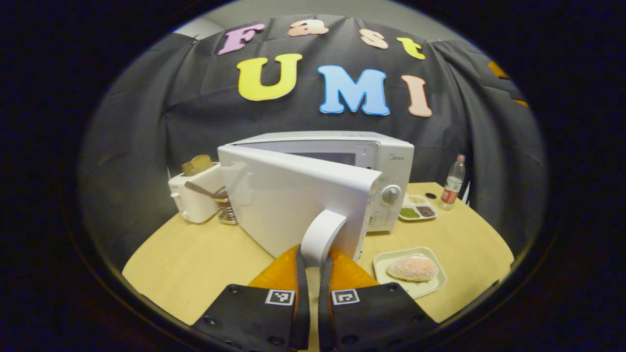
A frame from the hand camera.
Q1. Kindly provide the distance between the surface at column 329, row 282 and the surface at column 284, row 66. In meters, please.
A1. 0.912 meters

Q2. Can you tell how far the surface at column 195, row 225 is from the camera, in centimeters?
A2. 40.6 centimeters

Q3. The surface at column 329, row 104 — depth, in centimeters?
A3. 68.9 centimeters

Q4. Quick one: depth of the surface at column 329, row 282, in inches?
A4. 3.0 inches

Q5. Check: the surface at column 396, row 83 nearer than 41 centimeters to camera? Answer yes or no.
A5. no

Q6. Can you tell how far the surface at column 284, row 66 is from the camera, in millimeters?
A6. 597 millimeters

